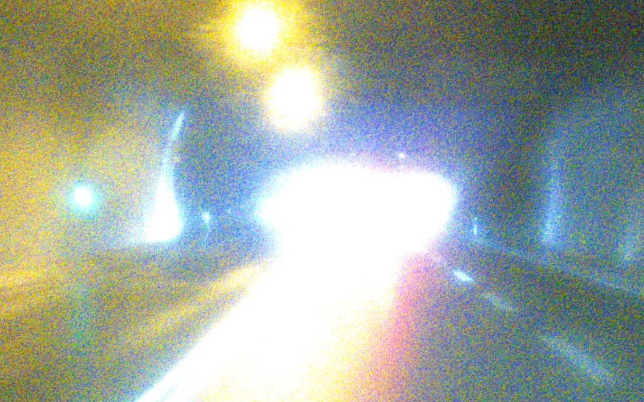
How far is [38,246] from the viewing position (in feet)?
70.0

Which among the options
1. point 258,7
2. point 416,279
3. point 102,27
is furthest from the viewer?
point 416,279

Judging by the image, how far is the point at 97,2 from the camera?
1876cm

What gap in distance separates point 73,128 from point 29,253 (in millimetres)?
3782

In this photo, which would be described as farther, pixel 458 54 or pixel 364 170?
pixel 364 170

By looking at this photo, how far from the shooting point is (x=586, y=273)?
73.5ft

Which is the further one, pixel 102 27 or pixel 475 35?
pixel 102 27

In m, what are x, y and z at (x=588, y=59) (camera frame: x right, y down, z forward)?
(6.07, -3.08, 22.07)

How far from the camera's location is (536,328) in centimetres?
1230

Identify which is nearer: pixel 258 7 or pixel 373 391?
pixel 373 391

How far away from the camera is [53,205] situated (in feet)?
74.6

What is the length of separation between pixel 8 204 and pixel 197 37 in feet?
17.4

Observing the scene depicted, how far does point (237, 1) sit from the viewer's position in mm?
16590

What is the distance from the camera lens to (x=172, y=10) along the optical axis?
1949 cm

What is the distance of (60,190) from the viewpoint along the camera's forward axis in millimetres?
23044

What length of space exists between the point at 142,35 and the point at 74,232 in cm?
486

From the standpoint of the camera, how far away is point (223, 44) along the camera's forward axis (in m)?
23.2

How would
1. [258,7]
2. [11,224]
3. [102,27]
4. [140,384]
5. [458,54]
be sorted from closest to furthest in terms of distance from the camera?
1. [140,384]
2. [258,7]
3. [11,224]
4. [102,27]
5. [458,54]

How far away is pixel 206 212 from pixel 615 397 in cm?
4845

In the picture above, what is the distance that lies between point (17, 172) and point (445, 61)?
9.91 metres

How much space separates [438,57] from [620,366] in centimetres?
1475

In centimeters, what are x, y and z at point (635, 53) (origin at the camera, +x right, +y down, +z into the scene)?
(692, -310, 2133)

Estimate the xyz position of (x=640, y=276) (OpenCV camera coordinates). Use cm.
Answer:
(627, 143, 1898)
